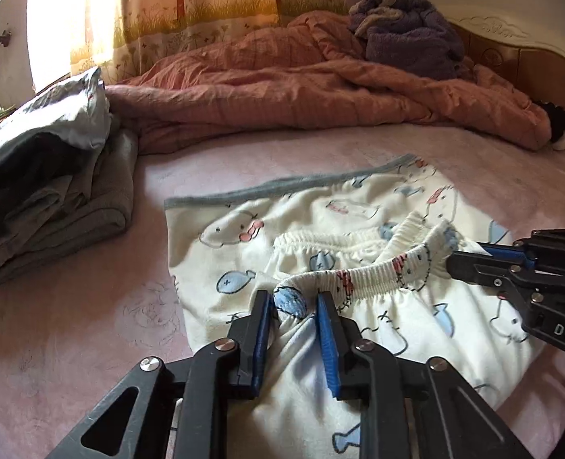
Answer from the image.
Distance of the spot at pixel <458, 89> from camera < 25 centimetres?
No.
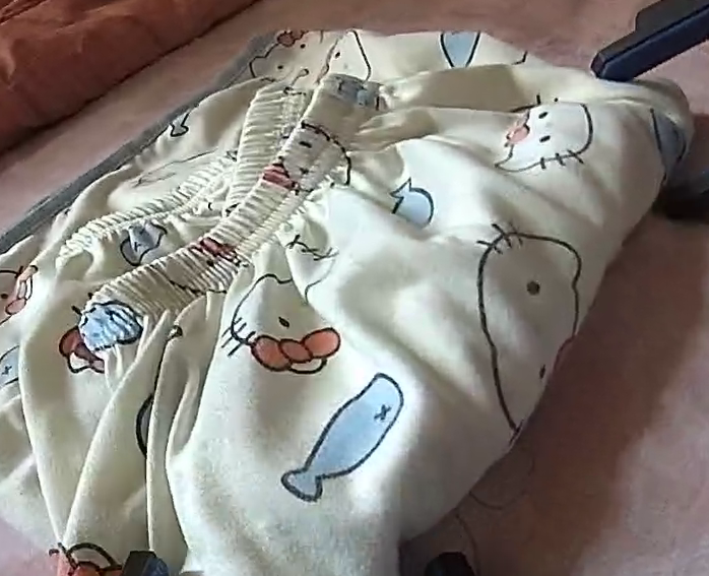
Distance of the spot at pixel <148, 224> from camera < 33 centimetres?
Yes.
